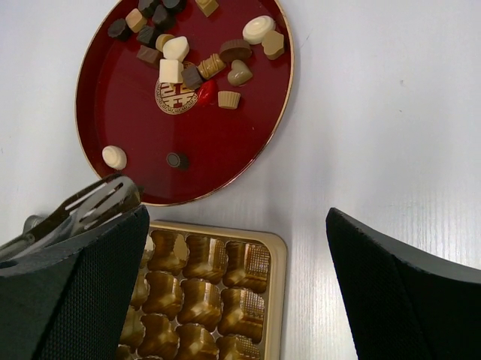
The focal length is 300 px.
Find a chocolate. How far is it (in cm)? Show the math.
Location: (236, 49)
Opposite edges: (220, 52), (250, 48)
Size in pixels = √((250 - 220)² + (52 - 48)²) = 30 px
Real size ≈ 3.5 cm
Depth = focal length × real size / size in pixels = 300 × 3.5 / 30 = 35.0 cm
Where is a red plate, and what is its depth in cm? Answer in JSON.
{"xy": [119, 112], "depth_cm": 40.3}
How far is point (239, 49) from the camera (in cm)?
32.9
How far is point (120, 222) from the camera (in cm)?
11.8
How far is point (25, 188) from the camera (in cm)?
45.8
